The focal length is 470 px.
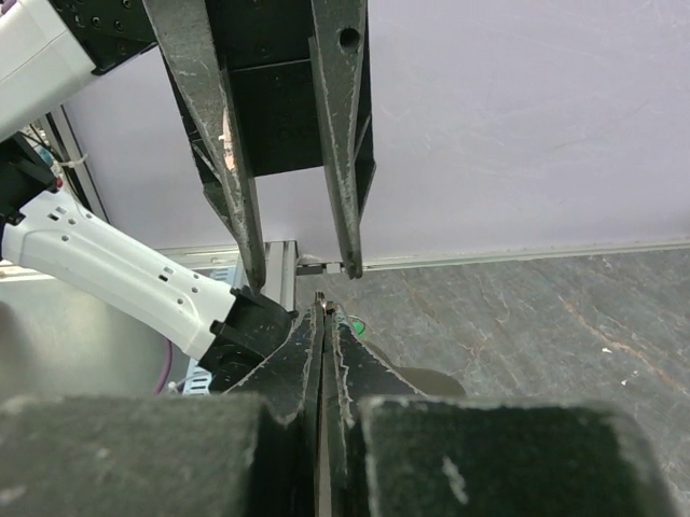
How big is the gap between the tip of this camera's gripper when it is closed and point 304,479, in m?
0.095

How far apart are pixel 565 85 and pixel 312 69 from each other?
58.5 cm

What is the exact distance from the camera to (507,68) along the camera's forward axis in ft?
2.033

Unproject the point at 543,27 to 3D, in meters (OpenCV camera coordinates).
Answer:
(0.249, -0.290, 0.590)

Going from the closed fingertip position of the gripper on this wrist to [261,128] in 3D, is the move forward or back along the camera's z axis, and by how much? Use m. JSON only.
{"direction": "forward", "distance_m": 0.052}

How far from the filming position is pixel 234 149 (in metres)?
0.155

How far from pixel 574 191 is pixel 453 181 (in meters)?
0.196

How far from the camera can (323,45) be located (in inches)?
6.29

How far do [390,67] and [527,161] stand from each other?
0.256 meters

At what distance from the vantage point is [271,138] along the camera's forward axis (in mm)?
205

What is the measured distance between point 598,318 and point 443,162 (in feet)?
0.983

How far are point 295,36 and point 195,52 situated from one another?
43mm

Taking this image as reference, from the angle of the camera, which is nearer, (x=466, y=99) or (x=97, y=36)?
(x=97, y=36)

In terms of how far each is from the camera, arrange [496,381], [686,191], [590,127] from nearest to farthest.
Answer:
[496,381] < [590,127] < [686,191]

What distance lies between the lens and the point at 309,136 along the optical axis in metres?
0.207

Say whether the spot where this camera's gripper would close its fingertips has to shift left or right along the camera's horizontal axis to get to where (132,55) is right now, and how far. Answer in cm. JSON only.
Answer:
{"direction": "left", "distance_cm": 11.8}

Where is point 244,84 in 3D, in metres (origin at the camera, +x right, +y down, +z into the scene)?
(-0.041, -0.071, 0.188)

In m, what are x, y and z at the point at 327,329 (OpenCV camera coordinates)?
(-0.005, 0.018, 0.122)

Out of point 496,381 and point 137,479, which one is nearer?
point 137,479

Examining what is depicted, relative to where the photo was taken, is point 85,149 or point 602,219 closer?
point 85,149

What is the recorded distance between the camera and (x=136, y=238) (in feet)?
2.443

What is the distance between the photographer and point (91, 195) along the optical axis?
67.2cm

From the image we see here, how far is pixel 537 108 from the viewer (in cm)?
65.5

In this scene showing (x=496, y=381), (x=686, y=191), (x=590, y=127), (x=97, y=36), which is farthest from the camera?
(x=686, y=191)

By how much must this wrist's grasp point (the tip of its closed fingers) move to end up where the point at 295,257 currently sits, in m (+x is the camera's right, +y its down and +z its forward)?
(-0.072, -0.018, 0.593)

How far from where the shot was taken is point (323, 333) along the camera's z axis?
0.386ft

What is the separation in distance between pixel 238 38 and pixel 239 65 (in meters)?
0.010
